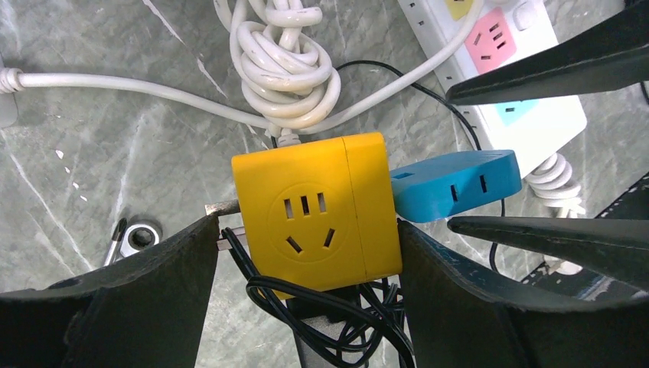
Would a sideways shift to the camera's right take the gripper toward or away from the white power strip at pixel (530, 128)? toward
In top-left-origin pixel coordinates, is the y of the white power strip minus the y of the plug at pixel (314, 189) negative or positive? negative
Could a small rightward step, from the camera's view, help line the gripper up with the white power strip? yes
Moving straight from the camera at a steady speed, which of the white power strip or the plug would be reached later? the white power strip
